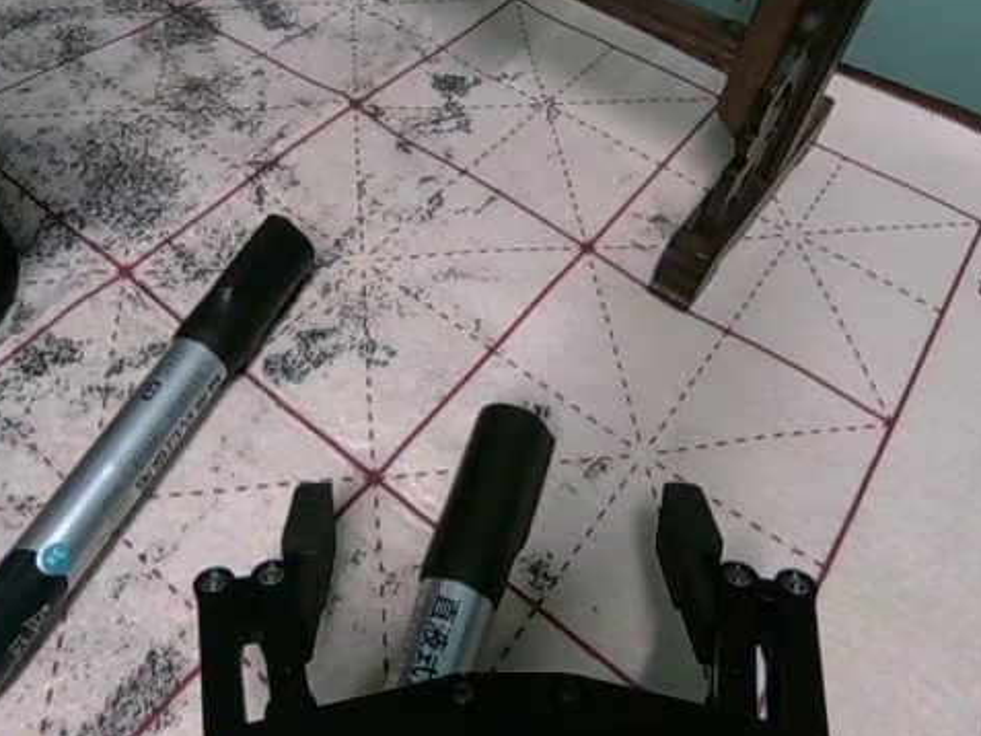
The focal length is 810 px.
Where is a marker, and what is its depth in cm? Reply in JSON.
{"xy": [9, 613], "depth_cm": 16.5}
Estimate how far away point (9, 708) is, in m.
0.166
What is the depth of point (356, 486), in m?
0.202
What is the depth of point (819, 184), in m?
0.281
